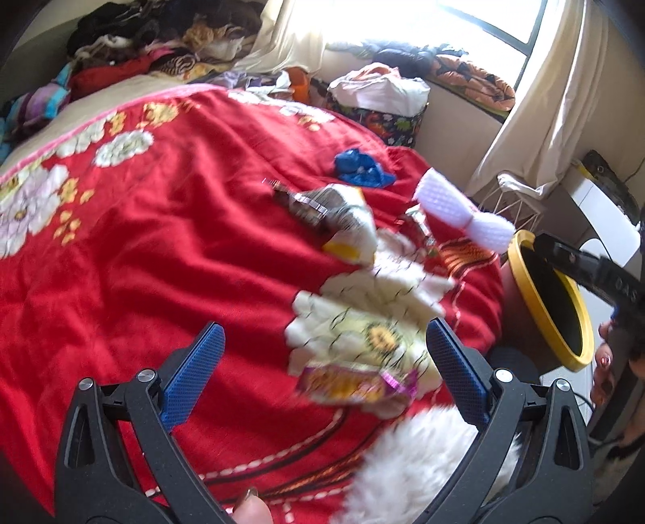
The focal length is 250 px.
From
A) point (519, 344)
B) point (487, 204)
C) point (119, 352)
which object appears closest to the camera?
point (119, 352)

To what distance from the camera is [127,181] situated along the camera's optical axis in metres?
0.206

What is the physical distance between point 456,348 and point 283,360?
0.099 metres

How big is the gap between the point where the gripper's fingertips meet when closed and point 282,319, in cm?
3.3

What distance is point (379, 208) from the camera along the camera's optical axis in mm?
274

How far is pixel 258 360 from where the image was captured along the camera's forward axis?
0.449 ft

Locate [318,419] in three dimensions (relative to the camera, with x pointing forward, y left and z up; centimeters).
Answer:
(12.3, 0.2, -9.6)

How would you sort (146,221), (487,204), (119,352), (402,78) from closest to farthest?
(119,352)
(146,221)
(402,78)
(487,204)

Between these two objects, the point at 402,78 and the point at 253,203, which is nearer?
the point at 253,203

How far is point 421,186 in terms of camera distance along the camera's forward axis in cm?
28.7

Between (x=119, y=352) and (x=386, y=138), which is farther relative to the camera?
(x=386, y=138)

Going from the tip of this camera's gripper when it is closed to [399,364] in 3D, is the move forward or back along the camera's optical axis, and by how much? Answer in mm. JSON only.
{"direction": "forward", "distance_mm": 22}

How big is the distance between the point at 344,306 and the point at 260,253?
72 millimetres

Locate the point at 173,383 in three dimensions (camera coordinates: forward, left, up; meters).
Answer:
(0.064, 0.049, -0.042)

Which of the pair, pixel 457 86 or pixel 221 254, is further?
pixel 457 86

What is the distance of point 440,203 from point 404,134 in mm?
991

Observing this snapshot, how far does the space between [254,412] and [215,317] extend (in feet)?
0.206

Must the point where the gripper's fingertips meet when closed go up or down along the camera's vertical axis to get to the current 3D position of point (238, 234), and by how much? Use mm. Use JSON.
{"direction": "up", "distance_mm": 51}

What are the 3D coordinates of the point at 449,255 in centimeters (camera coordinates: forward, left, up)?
(26.1, -14.8, 0.1)

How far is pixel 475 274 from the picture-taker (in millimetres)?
256

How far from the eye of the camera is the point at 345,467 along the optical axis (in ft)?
0.367

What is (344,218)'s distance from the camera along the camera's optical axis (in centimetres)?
19.3

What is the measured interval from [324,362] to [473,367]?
3.70 inches

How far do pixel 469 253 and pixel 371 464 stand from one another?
26.8 cm

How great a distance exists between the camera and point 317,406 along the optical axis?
0.413ft

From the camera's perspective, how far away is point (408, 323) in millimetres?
186

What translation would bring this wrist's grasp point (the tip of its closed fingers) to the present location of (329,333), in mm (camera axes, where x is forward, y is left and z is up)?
(24, -6, -15)
